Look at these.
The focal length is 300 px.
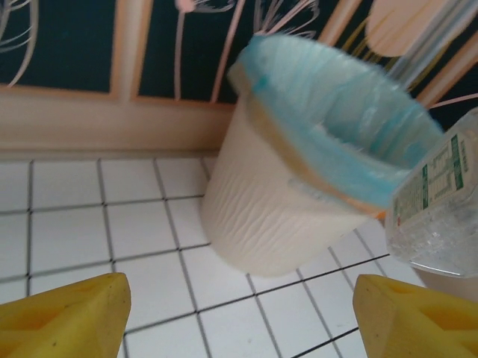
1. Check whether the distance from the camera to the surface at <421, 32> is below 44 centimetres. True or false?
false
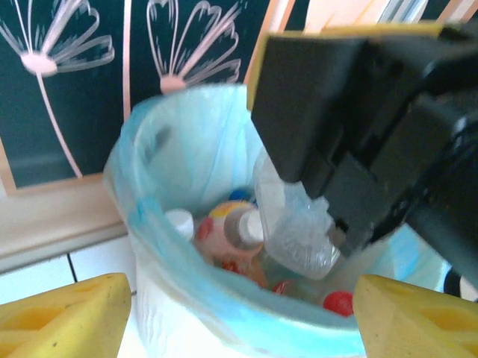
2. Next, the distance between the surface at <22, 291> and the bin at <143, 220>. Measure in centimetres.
about 33.7 centimetres
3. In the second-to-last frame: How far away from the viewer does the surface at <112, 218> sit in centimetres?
about 46.4 centimetres
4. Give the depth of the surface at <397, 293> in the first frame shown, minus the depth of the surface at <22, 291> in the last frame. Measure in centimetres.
-31.2 centimetres
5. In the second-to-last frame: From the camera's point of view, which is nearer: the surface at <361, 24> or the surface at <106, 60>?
the surface at <106, 60>
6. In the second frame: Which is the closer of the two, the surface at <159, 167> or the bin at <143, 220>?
the bin at <143, 220>
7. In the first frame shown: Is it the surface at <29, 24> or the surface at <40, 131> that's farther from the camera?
the surface at <40, 131>
